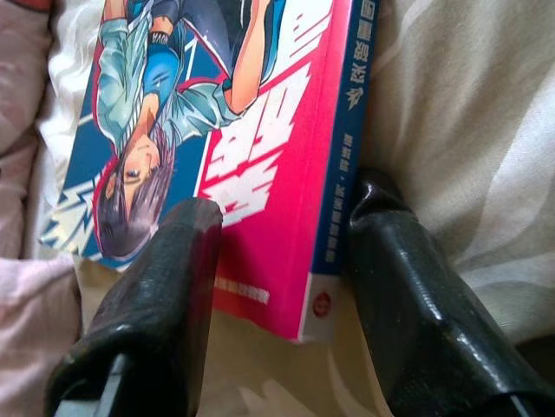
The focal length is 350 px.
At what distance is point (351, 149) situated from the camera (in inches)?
3.32

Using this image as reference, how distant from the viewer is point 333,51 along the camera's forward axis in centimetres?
8.7

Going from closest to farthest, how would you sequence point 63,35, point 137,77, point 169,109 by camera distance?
point 169,109 → point 137,77 → point 63,35

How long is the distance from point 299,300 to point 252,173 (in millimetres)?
39

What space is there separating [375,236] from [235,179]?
46mm

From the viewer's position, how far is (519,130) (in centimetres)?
6.8

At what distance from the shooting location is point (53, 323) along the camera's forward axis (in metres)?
0.180

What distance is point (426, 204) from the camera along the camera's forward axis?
0.079 meters

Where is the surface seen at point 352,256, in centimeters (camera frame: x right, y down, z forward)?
(1.9, 1.3, 8.6)

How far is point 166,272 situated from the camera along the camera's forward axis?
2.59 inches

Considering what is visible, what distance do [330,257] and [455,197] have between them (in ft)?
0.099

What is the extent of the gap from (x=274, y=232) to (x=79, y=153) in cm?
13.1

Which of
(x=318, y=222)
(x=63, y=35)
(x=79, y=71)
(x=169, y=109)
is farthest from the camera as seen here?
(x=63, y=35)

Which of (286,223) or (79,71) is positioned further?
(79,71)

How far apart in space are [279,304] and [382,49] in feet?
0.225

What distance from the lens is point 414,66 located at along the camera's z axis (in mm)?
81

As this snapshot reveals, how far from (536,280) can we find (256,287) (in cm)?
6.1

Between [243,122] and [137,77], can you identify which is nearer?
[243,122]

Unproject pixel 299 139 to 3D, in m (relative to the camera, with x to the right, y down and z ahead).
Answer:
(0.007, -0.017, 0.090)

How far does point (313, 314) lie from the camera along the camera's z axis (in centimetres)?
7.9

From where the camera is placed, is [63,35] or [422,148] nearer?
[422,148]

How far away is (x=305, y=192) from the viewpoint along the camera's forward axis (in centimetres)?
8.5

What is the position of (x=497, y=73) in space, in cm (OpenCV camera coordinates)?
(4.6, -2.7, 7.1)
